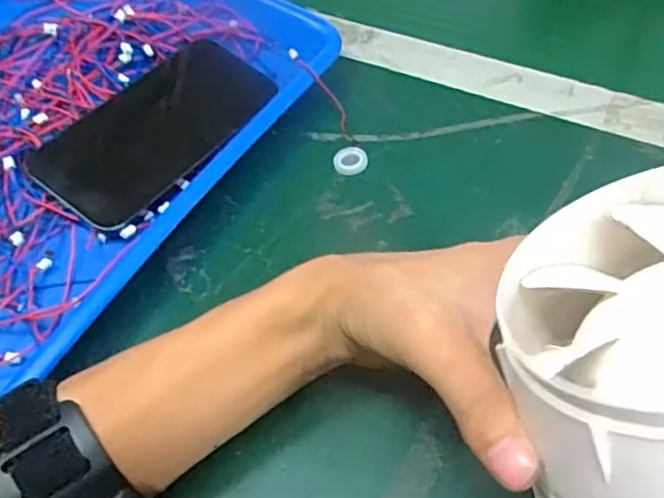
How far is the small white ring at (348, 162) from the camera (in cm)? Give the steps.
Edge pixels: (332, 160), (368, 160)
Actual size parallel to the image plane ≈ 2.2 cm
Size in pixels = 368 − 332 = 36 px
Focal length ≈ 630 px
Depth = focal length × actual size / size in pixels = 630 × 2.2 / 36 = 38.5 cm
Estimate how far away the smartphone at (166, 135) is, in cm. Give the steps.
Edge pixels: (60, 202), (257, 68)
Actual size parallel to the image plane ≈ 14.6 cm
Size in pixels = √((257 − 60)² + (202 − 68)²) = 238 px
Depth = focal length × actual size / size in pixels = 630 × 14.6 / 238 = 38.6 cm
